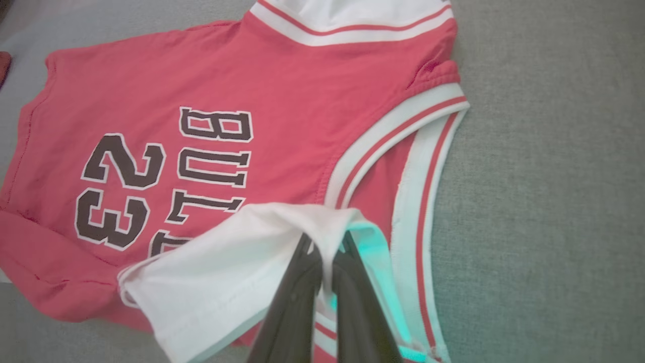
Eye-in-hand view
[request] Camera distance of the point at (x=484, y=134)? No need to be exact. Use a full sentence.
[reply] In camera coordinates, the point at (x=484, y=134) has a depth of 15cm.
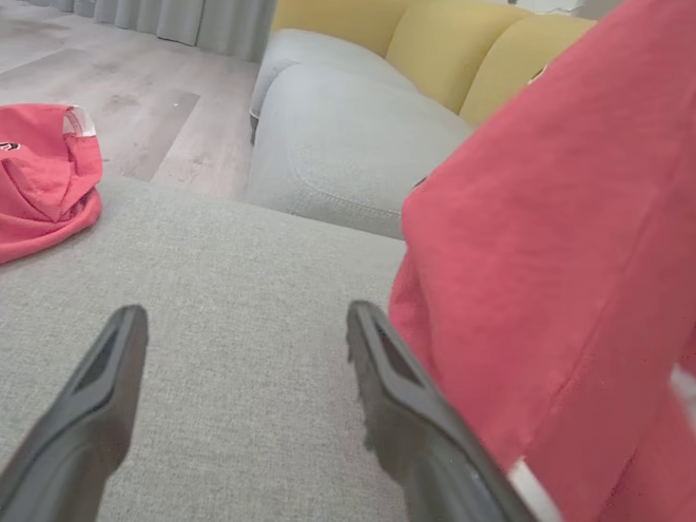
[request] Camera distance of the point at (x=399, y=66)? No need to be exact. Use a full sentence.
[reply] In camera coordinates, the point at (x=399, y=66) has a depth of 252cm.
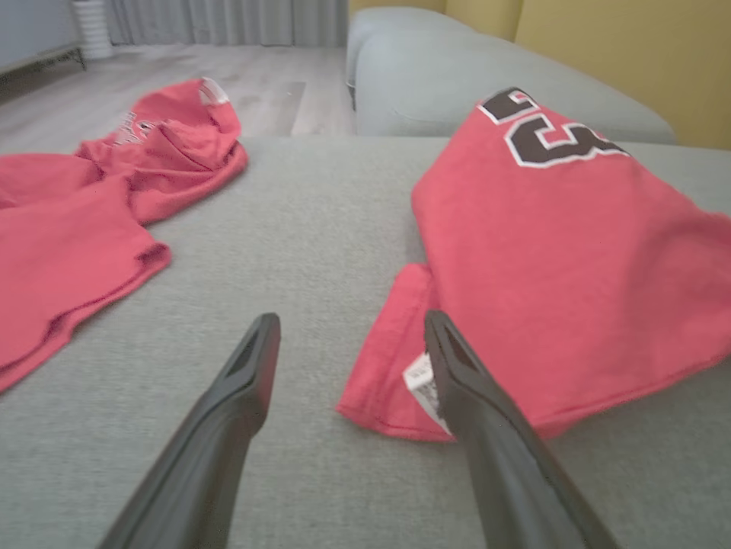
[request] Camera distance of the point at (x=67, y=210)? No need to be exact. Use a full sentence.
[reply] In camera coordinates, the point at (x=67, y=210) has a depth of 26cm.
